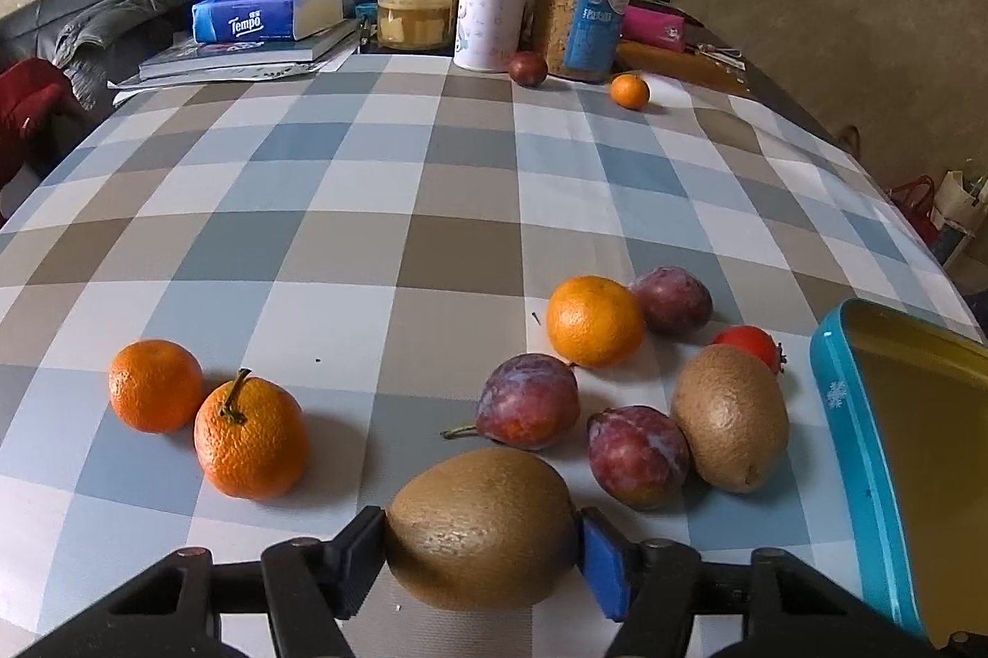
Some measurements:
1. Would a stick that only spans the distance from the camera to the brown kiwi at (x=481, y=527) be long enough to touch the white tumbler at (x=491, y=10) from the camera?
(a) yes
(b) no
(b) no
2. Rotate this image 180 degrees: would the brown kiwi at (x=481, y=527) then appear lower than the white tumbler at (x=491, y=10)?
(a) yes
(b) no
(b) no
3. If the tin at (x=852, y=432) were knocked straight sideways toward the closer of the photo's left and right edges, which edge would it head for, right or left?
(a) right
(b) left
(a) right
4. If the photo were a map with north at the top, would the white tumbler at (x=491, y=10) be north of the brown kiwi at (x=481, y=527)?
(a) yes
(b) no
(a) yes
